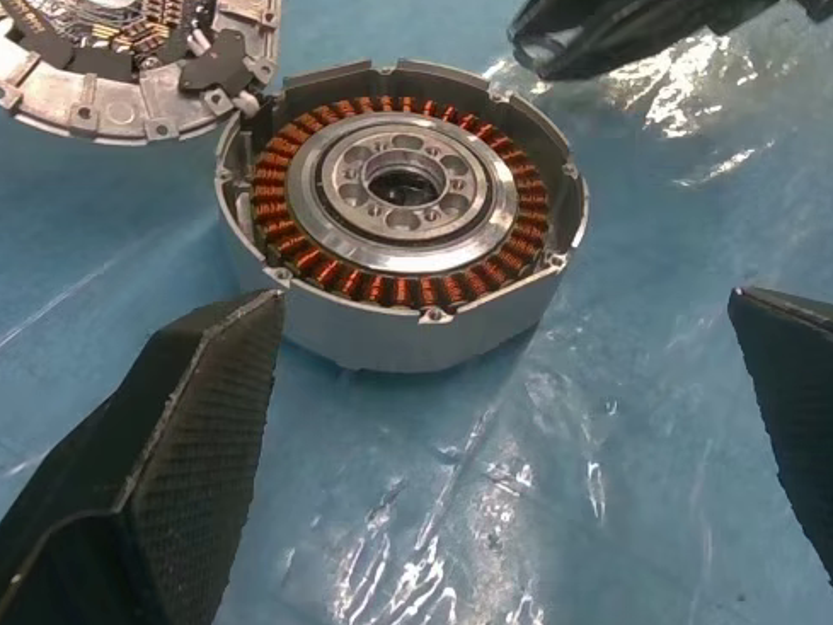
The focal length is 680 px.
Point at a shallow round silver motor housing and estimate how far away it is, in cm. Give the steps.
Location: (409, 200)
Edge pixels: (236, 256), (577, 171)
Apparent span = √((577 − 236)² + (256 − 171)²) = 351 px
Real span ≈ 8.8 cm
Distance from the camera = focal length × real span ÷ apparent span = 680 × 8.8 ÷ 351 = 17.0 cm
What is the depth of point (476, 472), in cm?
15.4
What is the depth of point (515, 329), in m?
0.162
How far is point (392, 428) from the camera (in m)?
0.159
